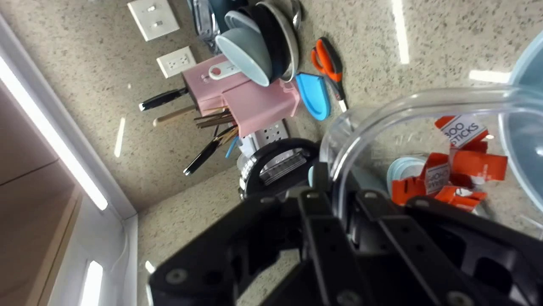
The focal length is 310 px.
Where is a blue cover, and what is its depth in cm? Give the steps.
Pixel: (312, 86)
Edges: (308, 74), (321, 120)
Size in the image = sqrt((321 - 308)**2 + (120 - 74)**2) = 48 px
Actual size ~ 10.0 cm
Distance from the camera = focal length * actual size / size in the image = 310 * 10.0 / 48 = 64.6 cm
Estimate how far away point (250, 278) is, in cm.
11.0
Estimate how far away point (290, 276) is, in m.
0.09
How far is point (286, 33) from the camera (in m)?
0.59
